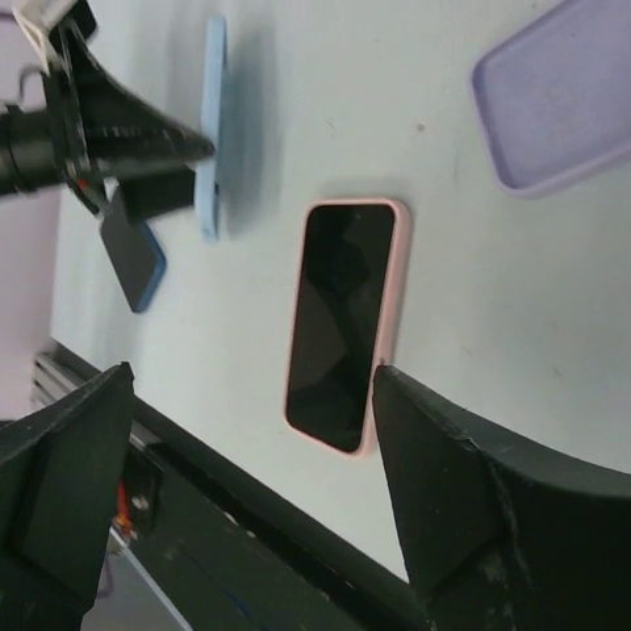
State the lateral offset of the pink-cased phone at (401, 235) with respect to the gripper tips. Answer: 80 millimetres right
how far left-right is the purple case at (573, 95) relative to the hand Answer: 137 millimetres right
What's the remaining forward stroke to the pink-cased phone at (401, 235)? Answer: around 129 millimetres
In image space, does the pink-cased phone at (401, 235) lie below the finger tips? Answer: no
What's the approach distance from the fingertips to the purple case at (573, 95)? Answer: around 130 millimetres
